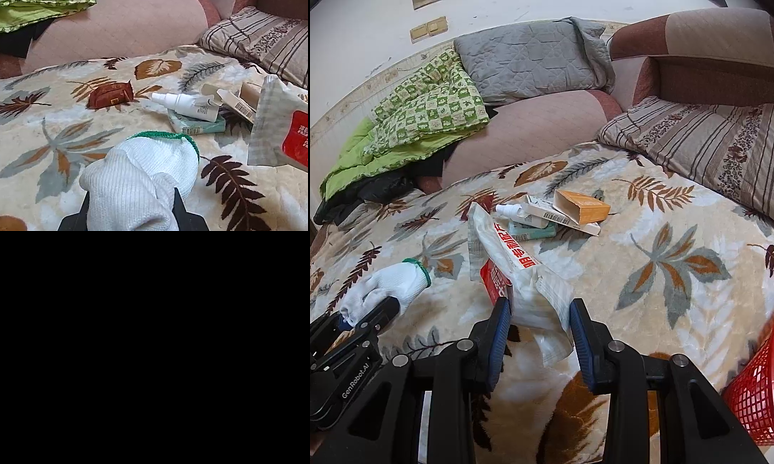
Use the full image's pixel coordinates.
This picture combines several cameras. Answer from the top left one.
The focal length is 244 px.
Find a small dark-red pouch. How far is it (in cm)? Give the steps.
Location: (111, 97)
Edge pixels: (88, 98), (132, 89)
Size in the image = √((132 - 88)² + (98 - 89)²) = 45 px
True size ≈ 7.6 cm
Depth = focal length · true size / size in the image = 244 · 7.6 / 45 = 41.2 cm
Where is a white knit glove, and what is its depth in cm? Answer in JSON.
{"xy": [139, 198], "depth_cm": 8.3}
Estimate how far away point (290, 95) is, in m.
0.156
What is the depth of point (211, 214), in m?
0.205
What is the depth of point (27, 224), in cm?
19.0
